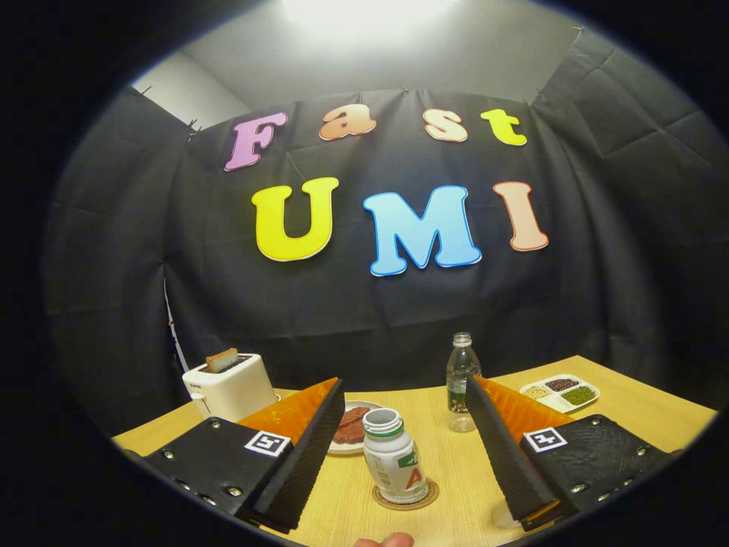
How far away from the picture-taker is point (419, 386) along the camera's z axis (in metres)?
0.696

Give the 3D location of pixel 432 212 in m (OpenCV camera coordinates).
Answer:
(0.212, -0.228, 0.759)

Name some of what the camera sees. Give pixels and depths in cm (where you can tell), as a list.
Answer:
- square black-and-white marker (268, 443): 6.2 cm
- wooden table (628, 410)
- bright lamp (366, 11)
- pale ceiling (385, 68)

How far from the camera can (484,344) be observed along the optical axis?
691 millimetres

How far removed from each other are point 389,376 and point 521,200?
0.815 metres

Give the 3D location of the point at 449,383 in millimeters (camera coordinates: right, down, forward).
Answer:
(128, 198, 338)

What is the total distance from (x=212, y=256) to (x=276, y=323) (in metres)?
0.369

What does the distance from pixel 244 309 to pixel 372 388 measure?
20.00 inches

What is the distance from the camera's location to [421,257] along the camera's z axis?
2.439 ft

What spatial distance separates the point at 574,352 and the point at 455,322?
501 millimetres

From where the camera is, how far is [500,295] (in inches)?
27.39

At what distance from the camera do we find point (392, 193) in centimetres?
78.3

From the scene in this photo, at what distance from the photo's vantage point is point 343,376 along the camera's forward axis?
720 millimetres

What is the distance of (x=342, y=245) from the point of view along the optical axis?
0.776 metres

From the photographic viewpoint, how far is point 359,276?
75.7cm

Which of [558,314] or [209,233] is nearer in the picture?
[558,314]
